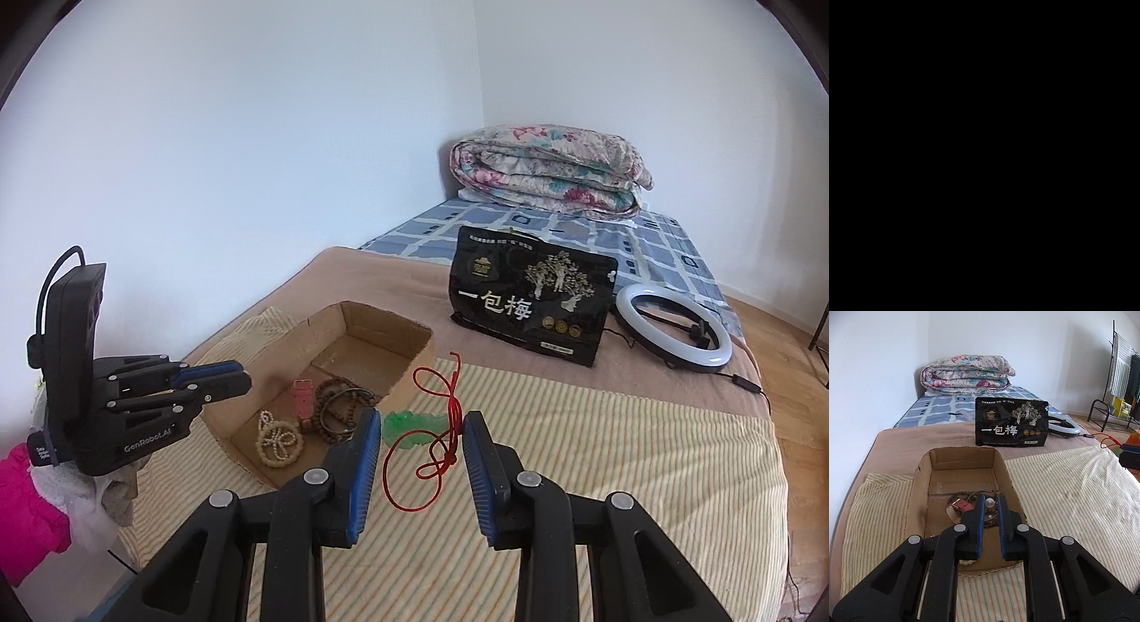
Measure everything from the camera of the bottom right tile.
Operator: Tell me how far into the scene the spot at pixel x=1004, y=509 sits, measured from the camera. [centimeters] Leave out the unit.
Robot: 9.8
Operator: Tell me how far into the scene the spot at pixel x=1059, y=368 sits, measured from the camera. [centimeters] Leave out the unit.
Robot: 136.8
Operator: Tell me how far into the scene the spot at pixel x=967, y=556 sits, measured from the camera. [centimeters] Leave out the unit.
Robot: 6.7
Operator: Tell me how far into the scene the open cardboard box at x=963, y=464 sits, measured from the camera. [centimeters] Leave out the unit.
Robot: 35.6
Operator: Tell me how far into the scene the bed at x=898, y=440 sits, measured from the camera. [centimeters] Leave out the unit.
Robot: 46.4
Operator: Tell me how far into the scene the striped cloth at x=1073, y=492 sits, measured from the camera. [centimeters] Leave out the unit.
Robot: 31.5
